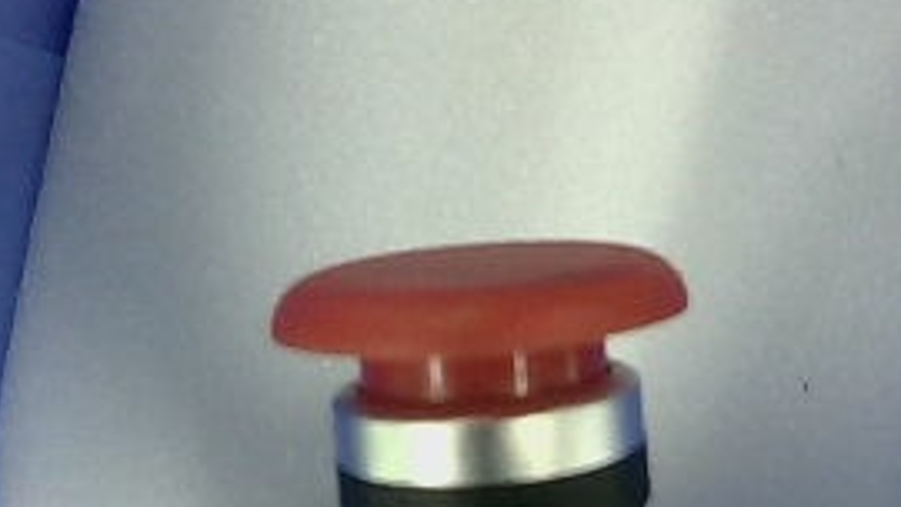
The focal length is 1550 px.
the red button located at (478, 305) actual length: 3.8cm
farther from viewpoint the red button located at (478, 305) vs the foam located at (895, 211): the foam
